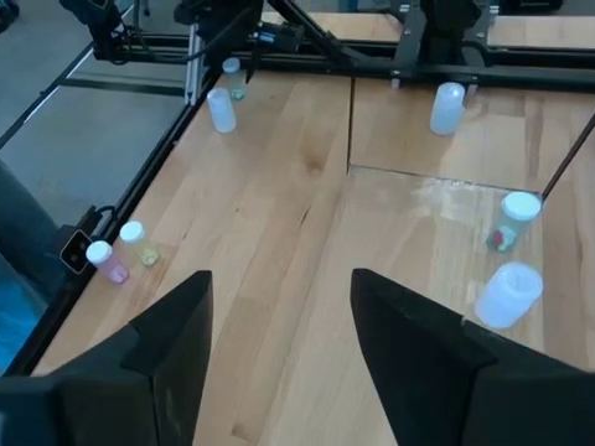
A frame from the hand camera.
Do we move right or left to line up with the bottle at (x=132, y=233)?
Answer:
left
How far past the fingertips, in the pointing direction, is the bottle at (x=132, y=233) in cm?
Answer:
32.3
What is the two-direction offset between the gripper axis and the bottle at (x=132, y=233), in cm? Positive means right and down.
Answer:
[-14.6, 11.9]
